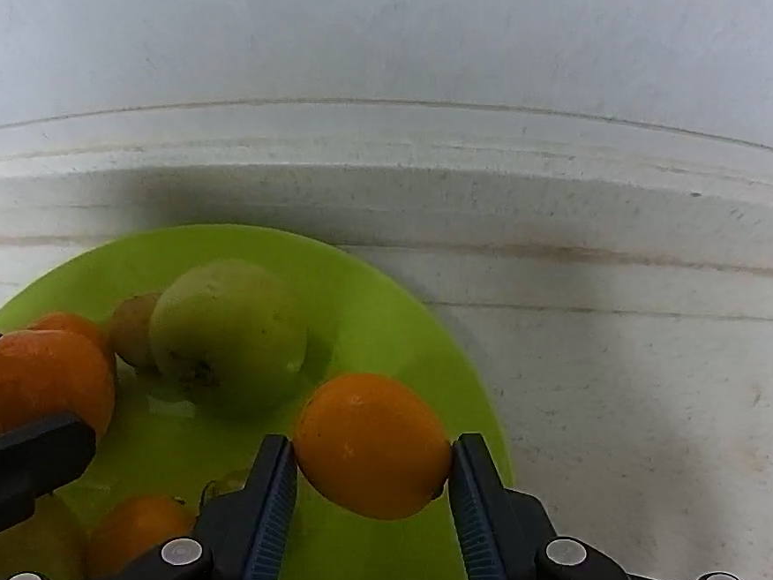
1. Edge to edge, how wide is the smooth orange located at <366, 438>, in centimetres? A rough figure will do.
3 cm
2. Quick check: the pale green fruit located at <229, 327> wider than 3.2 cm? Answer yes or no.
yes
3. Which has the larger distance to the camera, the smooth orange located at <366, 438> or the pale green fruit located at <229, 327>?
the pale green fruit
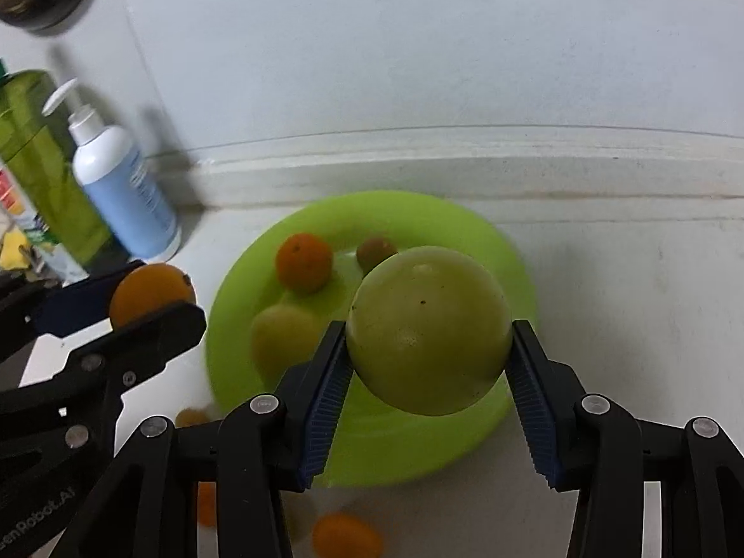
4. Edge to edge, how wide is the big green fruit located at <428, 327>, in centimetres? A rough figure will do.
4 cm
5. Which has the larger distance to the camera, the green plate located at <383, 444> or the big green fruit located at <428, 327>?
the green plate
